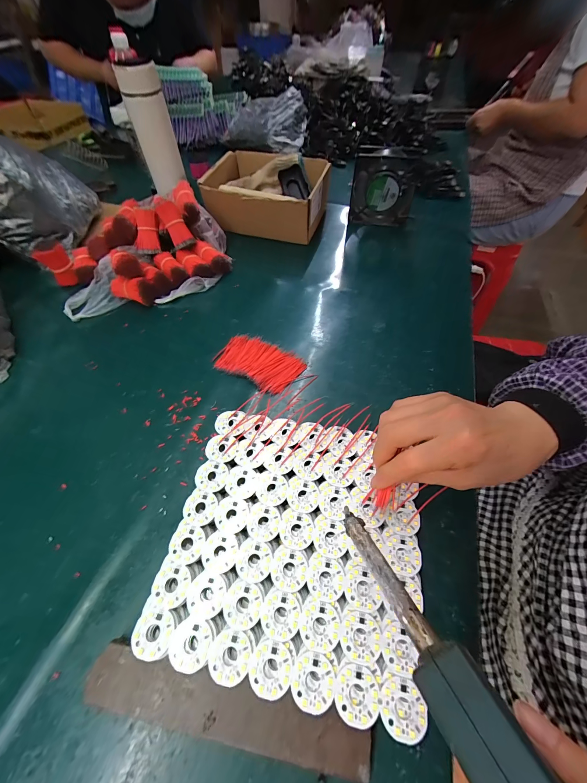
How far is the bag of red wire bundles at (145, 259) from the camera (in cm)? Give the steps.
Opposite edges: (65, 311), (219, 226)
Actual size ≈ 29.9 cm
Size in the image = sqrt((219 - 65)^2 + (311 - 226)^2) = 176 px
Focal length ≈ 290 px
Distance from the camera = focal length * actual size / size in the image = 290 * 29.9 / 176 = 49.3 cm
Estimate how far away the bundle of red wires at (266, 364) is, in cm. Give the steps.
Opposite edges: (224, 346), (294, 381)
Actual size ≈ 10.7 cm
Size in the image = sqrt((294 - 224)^2 + (381 - 346)^2) = 78 px
Distance from the camera = focal length * actual size / size in the image = 290 * 10.7 / 78 = 39.8 cm
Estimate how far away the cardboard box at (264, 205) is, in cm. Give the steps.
Opposite edges: (197, 185), (329, 185)
Actual size ≈ 27.3 cm
Size in the image = 329 - 197 = 132 px
Distance from the camera = focal length * actual size / size in the image = 290 * 27.3 / 132 = 60.0 cm
